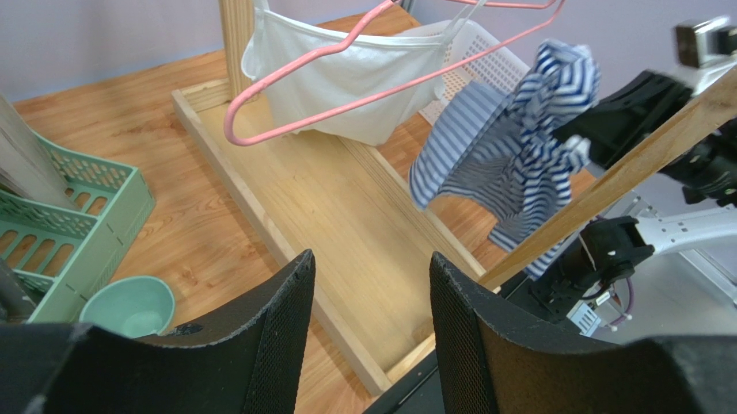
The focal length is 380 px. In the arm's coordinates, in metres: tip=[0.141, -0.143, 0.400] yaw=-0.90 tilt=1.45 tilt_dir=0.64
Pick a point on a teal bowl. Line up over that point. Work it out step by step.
Teal bowl: at (130, 306)
Spot straight below the gripper: (307, 389)
Error right in the image: about -0.230 m
Error up in the image: about 0.083 m
Image right, in the arm's axes = (cos(yaw), sin(yaw)) = (cos(-0.90), sin(-0.90)) = (0.622, -0.783)
Image up, in the arm's axes = (-sin(yaw), cos(yaw)) = (0.783, 0.622)
Move = error right * image right + error up * image up = -0.230 * (0.622, -0.783) + 0.083 * (0.783, 0.622) = (-0.078, 0.232) m
Target = tip + move = (0.141, -0.143) + (-0.078, 0.232) = (0.063, 0.089) m
Distance to move = sqrt((-0.078)^2 + 0.232^2) = 0.245 m
Lined up before the move (within 0.02 m)? 0.245 >= 0.02, so no
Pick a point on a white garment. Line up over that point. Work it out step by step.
White garment: at (345, 86)
Spot straight below the gripper: (307, 389)
Error right in the image: about 0.000 m
Error up in the image: about 0.322 m
Image right, in the arm's axes = (cos(yaw), sin(yaw)) = (cos(-0.90), sin(-0.90)) = (0.622, -0.783)
Image up, in the arm's axes = (-sin(yaw), cos(yaw)) = (0.783, 0.622)
Move = error right * image right + error up * image up = 0.000 * (0.622, -0.783) + 0.322 * (0.783, 0.622) = (0.252, 0.200) m
Target = tip + move = (0.141, -0.143) + (0.252, 0.200) = (0.393, 0.057) m
Distance to move = sqrt(0.252^2 + 0.200^2) = 0.322 m
Lined up before the move (within 0.02 m)? 0.322 >= 0.02, so no
